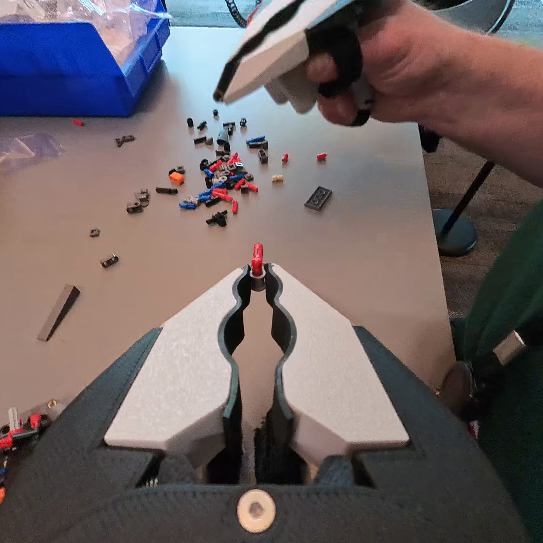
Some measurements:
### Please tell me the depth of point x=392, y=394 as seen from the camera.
Measured from the camera, point x=392, y=394 is 0.072 metres away.

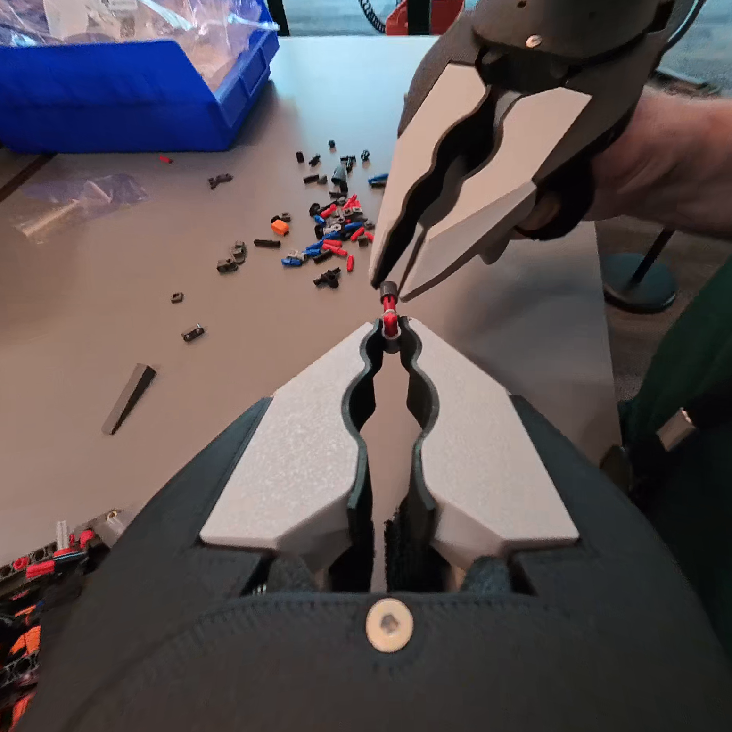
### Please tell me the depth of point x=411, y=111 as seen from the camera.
Measured from the camera, point x=411, y=111 is 0.162 metres away.

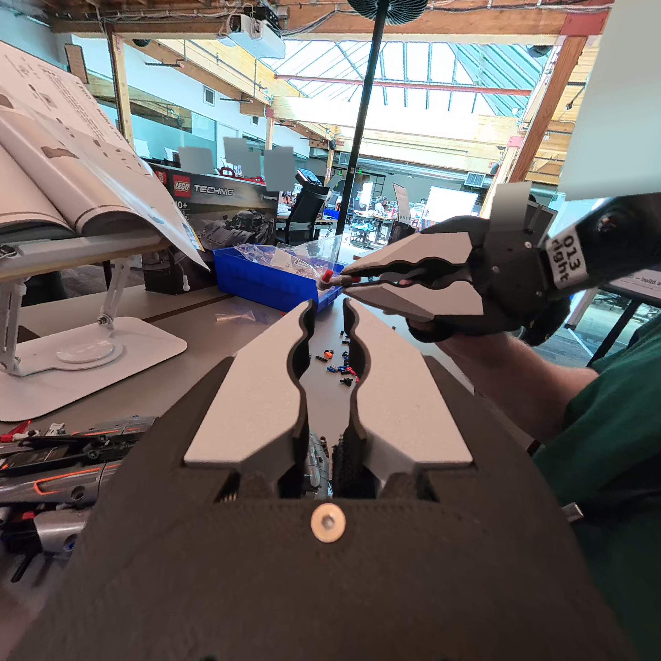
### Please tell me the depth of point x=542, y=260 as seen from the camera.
Measured from the camera, point x=542, y=260 is 0.213 metres away.

